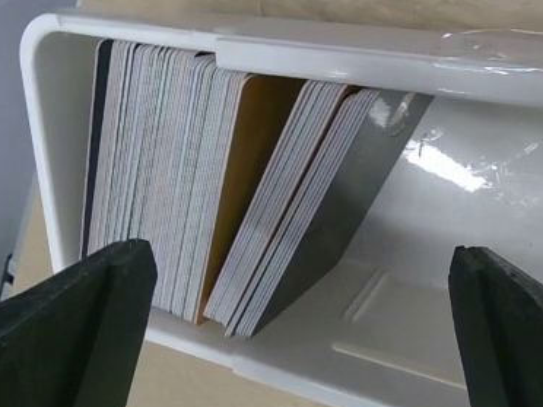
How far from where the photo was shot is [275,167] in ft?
0.515

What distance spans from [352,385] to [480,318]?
5.6 centimetres

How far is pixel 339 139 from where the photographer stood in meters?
0.146

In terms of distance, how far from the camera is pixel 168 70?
0.164 m

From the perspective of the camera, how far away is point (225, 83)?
15.4 cm

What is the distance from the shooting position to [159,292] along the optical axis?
19.7 cm

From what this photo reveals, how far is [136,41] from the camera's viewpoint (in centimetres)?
16.5

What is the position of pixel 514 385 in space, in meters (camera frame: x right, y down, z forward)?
(0.040, 0.030, 0.101)

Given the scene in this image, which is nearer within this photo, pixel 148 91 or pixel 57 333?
pixel 57 333

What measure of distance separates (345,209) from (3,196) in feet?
0.802

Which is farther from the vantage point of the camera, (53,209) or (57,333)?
(53,209)

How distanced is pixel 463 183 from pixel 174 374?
0.572 feet

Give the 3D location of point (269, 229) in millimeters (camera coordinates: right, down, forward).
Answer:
(0, 7, 166)

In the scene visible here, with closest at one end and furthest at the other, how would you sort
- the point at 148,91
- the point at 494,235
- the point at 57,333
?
1. the point at 57,333
2. the point at 148,91
3. the point at 494,235

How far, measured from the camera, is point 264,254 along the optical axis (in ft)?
0.559

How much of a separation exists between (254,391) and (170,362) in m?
0.046

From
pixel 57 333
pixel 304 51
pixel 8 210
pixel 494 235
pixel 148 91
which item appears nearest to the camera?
pixel 57 333

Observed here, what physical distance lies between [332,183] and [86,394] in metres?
0.071

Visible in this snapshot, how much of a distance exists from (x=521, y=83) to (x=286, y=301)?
105 mm

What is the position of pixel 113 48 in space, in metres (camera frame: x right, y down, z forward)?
(-0.042, -0.042, 0.170)

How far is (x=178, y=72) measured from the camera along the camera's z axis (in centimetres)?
16.2

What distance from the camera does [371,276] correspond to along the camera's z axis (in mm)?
214
